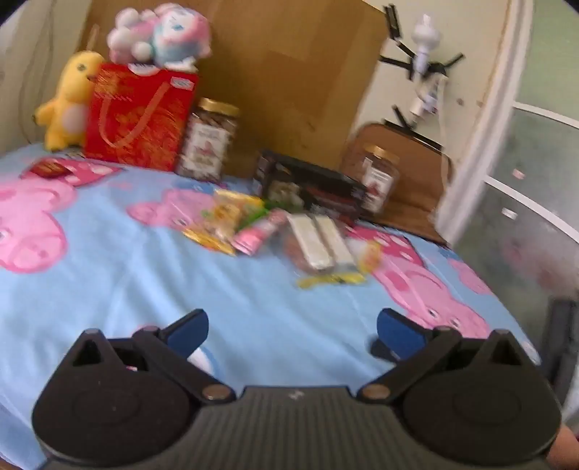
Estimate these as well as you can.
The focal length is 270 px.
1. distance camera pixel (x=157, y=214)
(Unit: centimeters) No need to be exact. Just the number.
30
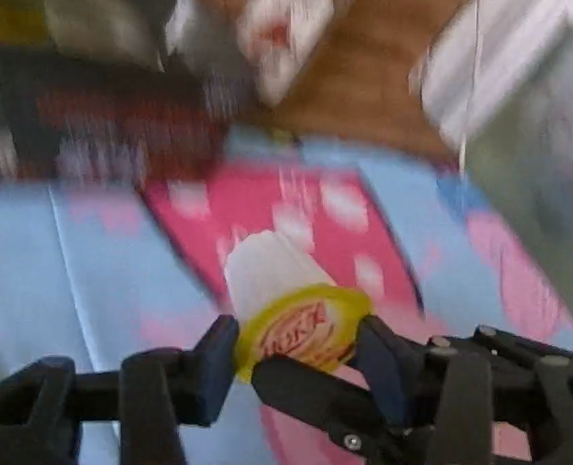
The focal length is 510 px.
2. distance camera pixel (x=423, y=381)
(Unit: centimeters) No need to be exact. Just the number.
10
